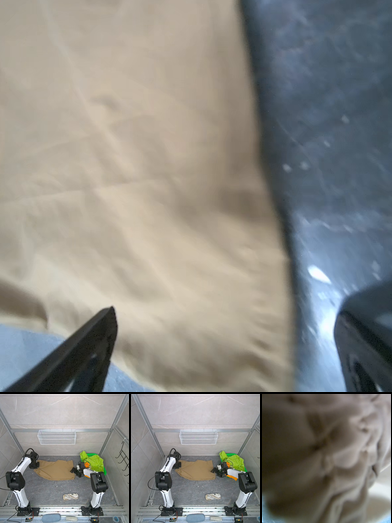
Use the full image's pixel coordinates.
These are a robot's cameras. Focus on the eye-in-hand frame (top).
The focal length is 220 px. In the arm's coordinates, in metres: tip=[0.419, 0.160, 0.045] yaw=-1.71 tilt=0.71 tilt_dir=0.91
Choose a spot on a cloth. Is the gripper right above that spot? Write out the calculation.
Cloth: at (126, 166)
Where the gripper would land: (258, 286)
Error right in the image: about -0.081 m
Error up in the image: about 0.059 m
Image right, in the arm's axes = (cos(yaw), sin(yaw)) = (cos(-1.71), sin(-1.71)) = (-0.139, -0.990)
Image up, in the arm's axes = (-sin(yaw), cos(yaw)) = (0.990, -0.139)
Move = error right * image right + error up * image up = -0.081 * (-0.139, -0.990) + 0.059 * (0.990, -0.139) = (0.070, 0.072) m
Goal = tip + move = (0.419, 0.160) + (0.070, 0.072) = (0.489, 0.232) m
Length of the move = sqrt(0.070^2 + 0.072^2) = 0.100 m
Lined up (within 0.02 m)? 0.100 >= 0.02, so no
